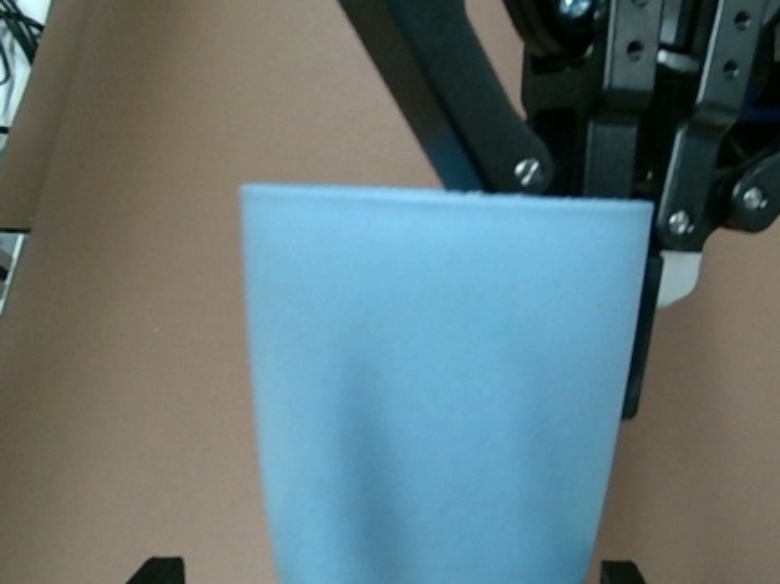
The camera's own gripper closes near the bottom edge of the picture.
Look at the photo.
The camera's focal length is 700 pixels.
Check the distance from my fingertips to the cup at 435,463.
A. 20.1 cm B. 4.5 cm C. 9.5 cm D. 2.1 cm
B

